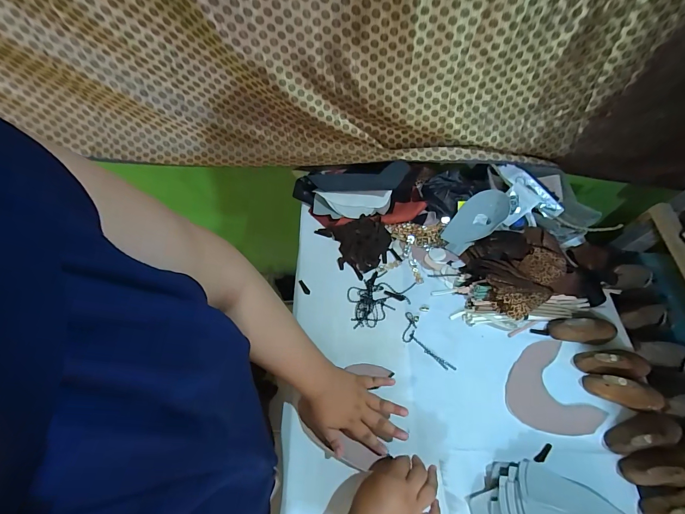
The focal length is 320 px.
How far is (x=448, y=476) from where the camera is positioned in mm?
530

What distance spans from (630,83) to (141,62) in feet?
3.343

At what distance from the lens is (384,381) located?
552mm

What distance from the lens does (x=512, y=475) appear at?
50.8cm

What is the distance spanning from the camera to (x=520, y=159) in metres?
0.808

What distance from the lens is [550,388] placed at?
61.8 centimetres

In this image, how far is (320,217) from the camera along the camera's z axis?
764mm

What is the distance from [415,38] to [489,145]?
305 mm

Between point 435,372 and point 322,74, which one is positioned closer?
point 435,372

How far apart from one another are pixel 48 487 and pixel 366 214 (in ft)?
2.198

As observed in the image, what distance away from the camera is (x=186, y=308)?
256 millimetres

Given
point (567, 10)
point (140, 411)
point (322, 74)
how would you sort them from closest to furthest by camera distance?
point (140, 411), point (567, 10), point (322, 74)

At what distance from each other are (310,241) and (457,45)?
19.28 inches

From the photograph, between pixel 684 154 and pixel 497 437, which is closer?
pixel 497 437

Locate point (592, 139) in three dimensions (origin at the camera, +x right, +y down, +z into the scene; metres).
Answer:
(0.589, -0.278, 0.763)

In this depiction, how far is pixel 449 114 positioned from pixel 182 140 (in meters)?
0.677

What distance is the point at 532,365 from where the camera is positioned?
0.636 metres

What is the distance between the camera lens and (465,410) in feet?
1.918

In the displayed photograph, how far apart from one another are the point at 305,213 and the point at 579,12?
0.627 m

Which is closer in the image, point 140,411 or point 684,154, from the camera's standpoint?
point 140,411

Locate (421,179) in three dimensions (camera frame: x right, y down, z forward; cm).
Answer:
(20.5, -20.1, 83.8)

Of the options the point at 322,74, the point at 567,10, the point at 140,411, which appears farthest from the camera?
the point at 322,74

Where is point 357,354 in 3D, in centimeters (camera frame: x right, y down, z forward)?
(2.8, 18.5, 61.4)
